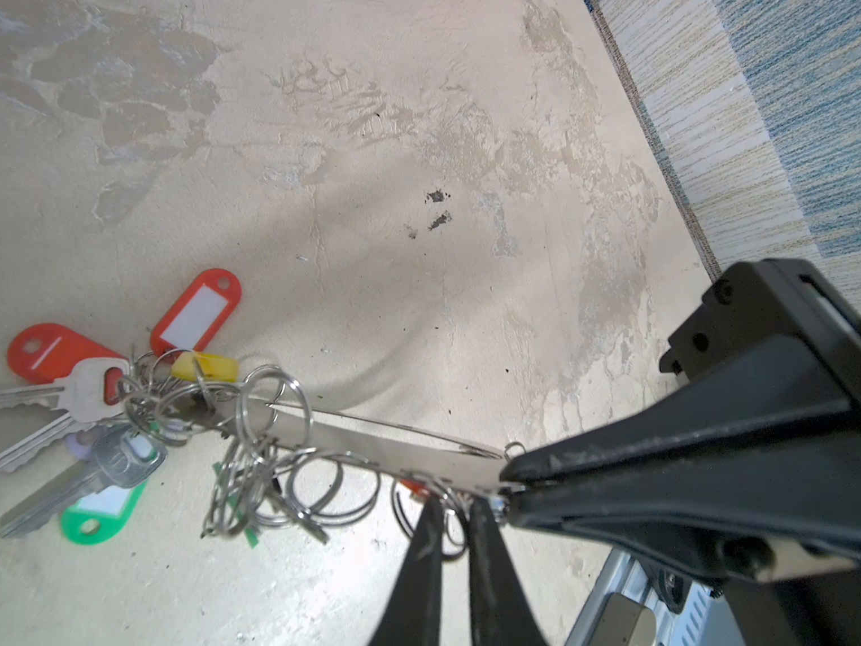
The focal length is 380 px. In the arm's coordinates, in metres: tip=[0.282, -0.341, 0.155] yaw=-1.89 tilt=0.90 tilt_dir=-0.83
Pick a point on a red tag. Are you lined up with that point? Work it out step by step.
Red tag: pixel (184, 329)
Where the gripper would land if lowered vertically: (452, 514)
Gap right in the picture ≈ -0.069 m
Gap up in the picture ≈ 0.060 m
Picture right, in the arm's axes = (cos(yaw), sin(yaw)) = (cos(-1.89), sin(-1.89)) = (-0.314, -0.949)
Picture up, in the arm's axes = (-sin(yaw), cos(yaw)) = (0.949, -0.314)
Move = gap right × picture right + gap up × picture up = -0.069 × (-0.314, -0.949) + 0.060 × (0.949, -0.314) = (0.079, 0.047) m
New position = tip + move = (0.282, -0.341) + (0.079, 0.047) = (0.361, -0.294) m
Length of the move = √(0.079² + 0.047²) = 0.092 m
Lined up (within 0.02 m)? 0.092 ≥ 0.02, so no
